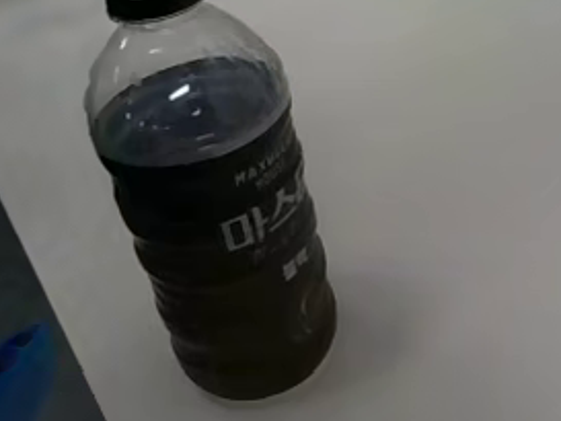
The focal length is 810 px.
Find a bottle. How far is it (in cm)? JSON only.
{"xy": [196, 134], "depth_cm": 24.9}
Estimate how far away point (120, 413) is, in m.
0.32
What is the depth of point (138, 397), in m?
0.33
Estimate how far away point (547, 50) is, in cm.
50.9
